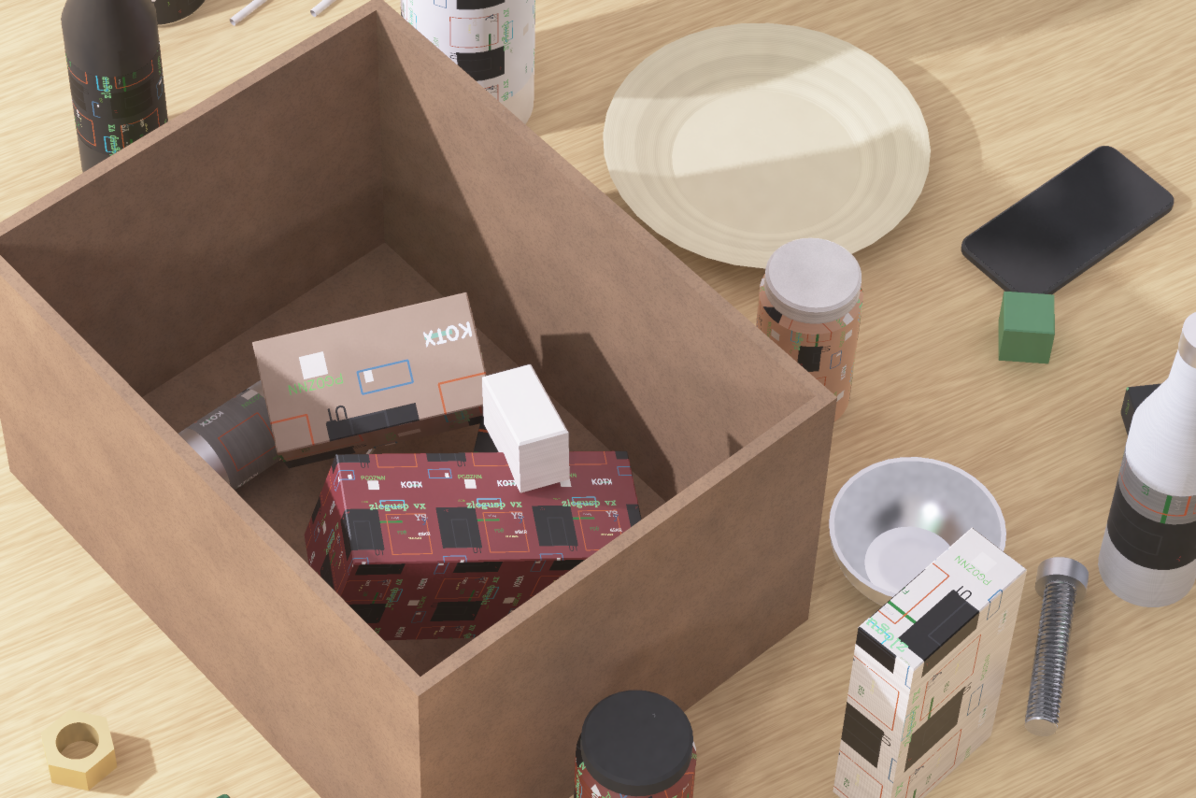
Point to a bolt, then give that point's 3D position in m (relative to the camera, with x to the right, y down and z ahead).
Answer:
(1053,639), at (0.270, 0.143, 2.050)

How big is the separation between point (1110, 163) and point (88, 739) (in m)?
0.784

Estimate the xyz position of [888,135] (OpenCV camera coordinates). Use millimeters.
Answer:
(193, -176, 2305)

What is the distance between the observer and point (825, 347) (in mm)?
2095

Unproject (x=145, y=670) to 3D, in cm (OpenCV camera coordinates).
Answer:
(-26.8, 16.1, 204.9)

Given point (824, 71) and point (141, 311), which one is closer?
point (141, 311)

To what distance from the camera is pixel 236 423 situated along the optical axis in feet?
6.883

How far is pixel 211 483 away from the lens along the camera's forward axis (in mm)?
1862

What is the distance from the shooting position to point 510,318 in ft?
7.093

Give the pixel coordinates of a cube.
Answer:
(1026, 327)

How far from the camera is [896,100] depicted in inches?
91.16

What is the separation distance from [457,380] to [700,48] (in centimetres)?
40.9

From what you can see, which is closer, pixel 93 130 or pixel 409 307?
pixel 409 307

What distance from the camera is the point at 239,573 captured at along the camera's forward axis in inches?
74.74

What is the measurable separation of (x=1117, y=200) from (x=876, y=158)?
0.161 metres

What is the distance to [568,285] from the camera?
2.074 meters

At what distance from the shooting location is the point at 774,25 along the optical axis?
2.350 meters

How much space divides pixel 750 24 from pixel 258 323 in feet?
1.337

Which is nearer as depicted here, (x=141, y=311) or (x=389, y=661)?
(x=389, y=661)
